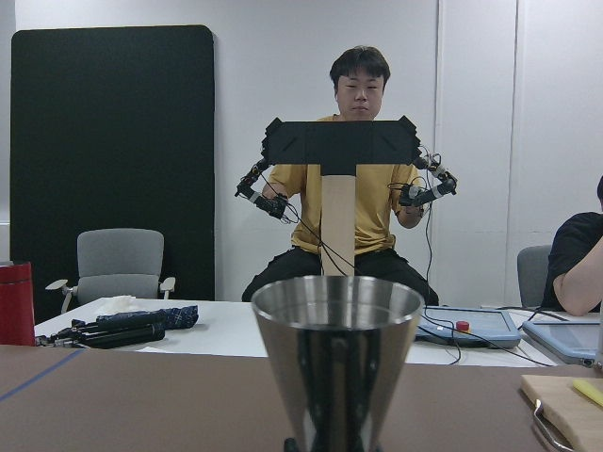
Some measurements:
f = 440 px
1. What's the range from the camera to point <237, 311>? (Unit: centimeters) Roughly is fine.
128
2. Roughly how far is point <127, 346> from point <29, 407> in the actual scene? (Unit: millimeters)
476
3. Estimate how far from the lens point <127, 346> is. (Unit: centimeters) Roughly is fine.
98
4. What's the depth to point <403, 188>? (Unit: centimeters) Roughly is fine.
145
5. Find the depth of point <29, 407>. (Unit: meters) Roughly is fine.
0.51
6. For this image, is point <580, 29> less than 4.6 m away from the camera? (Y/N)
Y
